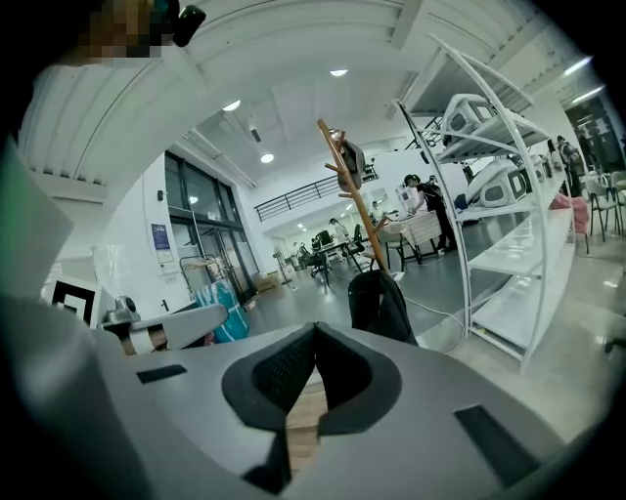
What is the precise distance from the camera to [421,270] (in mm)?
1885

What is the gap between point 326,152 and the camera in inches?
238.19

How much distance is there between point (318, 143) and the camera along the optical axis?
5.31m

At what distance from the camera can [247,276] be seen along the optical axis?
14.691 ft

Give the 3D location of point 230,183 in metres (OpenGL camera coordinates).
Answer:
(-3.282, 2.564, -4.924)

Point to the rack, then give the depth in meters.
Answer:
[351,187], 0.584 meters

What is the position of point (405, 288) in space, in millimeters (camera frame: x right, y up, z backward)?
(1125, -490, -1657)

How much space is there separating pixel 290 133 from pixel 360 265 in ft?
16.54

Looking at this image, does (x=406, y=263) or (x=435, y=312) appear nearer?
(x=435, y=312)

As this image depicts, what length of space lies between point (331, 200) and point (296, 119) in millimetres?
3411

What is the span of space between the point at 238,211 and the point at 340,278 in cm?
457.0

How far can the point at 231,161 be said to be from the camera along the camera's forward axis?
4.29 m

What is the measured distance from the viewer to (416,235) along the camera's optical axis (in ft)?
6.44

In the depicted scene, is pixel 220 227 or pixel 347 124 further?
pixel 347 124

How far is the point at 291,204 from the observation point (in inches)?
246.16

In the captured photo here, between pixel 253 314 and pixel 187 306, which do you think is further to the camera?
pixel 253 314

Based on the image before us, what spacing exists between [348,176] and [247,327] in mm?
2592

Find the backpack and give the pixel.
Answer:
(380, 306)

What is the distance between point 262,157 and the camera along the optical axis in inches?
196.78
